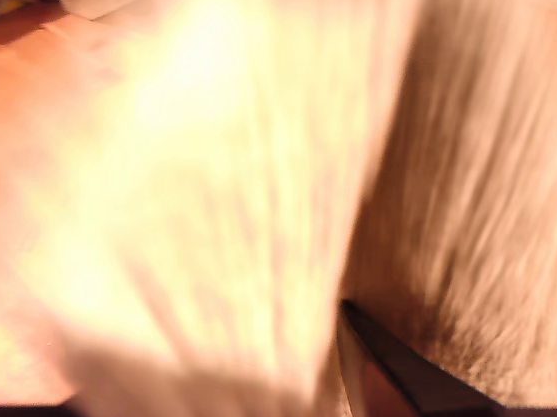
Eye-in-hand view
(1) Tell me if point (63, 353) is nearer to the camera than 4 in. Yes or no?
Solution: No
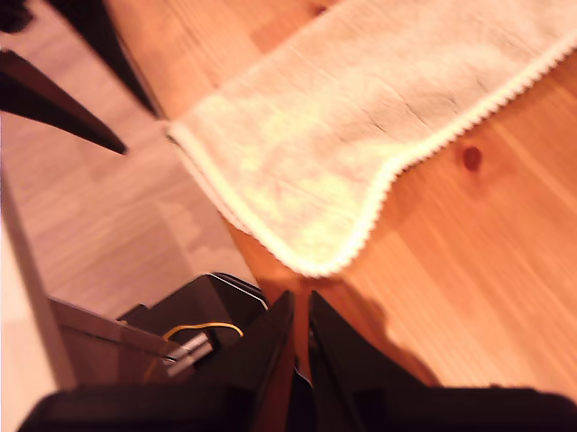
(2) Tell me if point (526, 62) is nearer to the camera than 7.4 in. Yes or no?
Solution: No
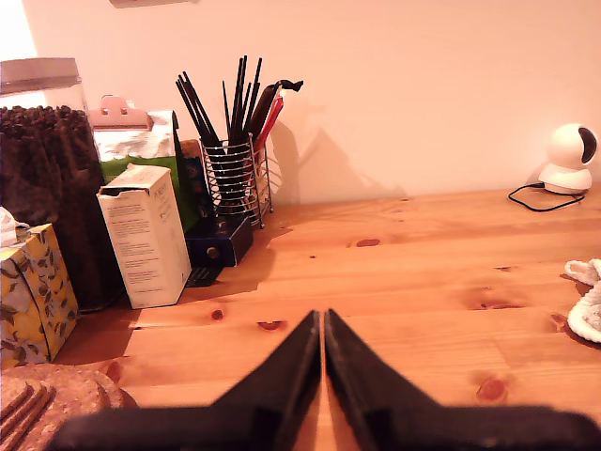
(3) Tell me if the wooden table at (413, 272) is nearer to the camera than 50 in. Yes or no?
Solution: Yes
